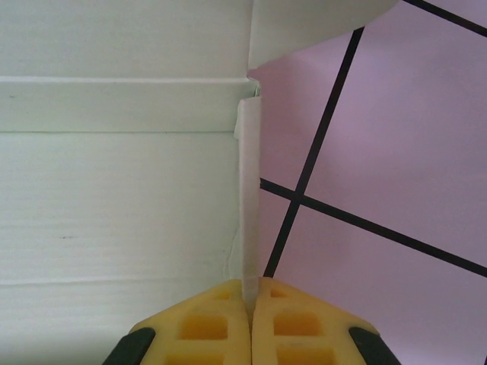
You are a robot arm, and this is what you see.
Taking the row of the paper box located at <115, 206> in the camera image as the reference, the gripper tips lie below it.
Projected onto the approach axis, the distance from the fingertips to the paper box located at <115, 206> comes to 0.031 m.
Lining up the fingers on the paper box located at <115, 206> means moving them 0.051 m left and 0.014 m up.
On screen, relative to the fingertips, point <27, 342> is lower.
